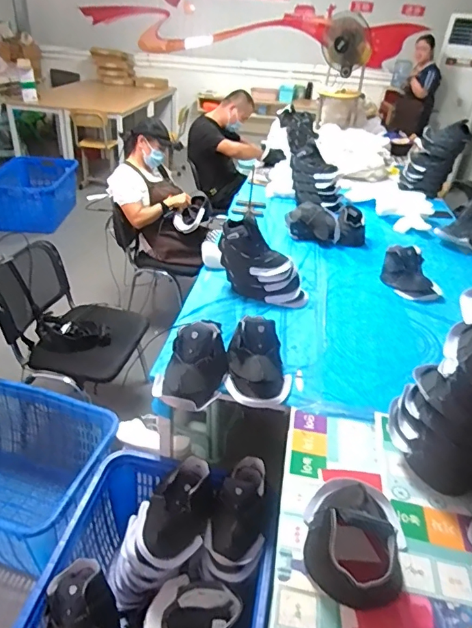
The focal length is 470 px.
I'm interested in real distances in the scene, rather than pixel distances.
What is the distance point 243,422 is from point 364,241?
1.05 meters

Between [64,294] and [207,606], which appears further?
[64,294]

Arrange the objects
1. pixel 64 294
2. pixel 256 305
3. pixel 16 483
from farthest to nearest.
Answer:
pixel 64 294, pixel 16 483, pixel 256 305

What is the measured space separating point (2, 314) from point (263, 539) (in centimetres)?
124.9

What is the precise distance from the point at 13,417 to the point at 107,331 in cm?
53.9

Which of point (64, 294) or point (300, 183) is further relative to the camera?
point (300, 183)

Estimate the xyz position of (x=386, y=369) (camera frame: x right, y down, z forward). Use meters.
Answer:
(0.473, 0.175, 1.484)

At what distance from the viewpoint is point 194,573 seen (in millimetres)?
1430

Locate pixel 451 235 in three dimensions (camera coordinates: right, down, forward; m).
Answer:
(1.051, -0.387, 2.294)

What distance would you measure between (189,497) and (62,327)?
996 mm

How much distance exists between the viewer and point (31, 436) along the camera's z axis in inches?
78.92

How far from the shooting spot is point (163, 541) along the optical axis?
134.2 cm

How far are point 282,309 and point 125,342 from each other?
0.73 metres

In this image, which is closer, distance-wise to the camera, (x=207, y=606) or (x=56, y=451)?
(x=207, y=606)

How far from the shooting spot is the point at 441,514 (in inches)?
41.68

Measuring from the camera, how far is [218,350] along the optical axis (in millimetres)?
1286

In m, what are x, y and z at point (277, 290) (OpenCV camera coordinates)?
(0.155, -0.087, 1.739)

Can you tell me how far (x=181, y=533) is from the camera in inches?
52.83

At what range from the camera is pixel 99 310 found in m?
2.25

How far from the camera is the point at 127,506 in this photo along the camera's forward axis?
5.333 ft

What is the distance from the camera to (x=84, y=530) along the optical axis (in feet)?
4.76

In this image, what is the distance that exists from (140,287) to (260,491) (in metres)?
1.81

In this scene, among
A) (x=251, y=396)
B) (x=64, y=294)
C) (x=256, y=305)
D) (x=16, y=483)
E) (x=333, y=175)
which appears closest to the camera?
(x=251, y=396)
